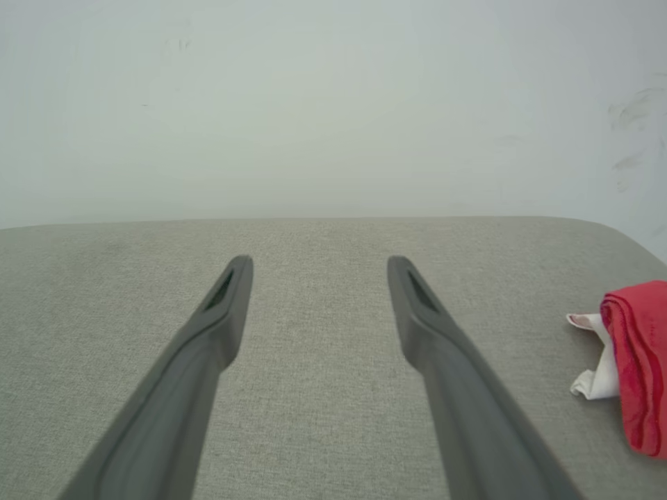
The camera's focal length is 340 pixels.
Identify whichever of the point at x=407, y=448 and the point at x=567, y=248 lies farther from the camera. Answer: the point at x=567, y=248
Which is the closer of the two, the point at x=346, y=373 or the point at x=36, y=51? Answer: the point at x=346, y=373
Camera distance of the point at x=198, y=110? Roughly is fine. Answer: 597 millimetres
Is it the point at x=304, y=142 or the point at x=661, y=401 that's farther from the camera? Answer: the point at x=304, y=142
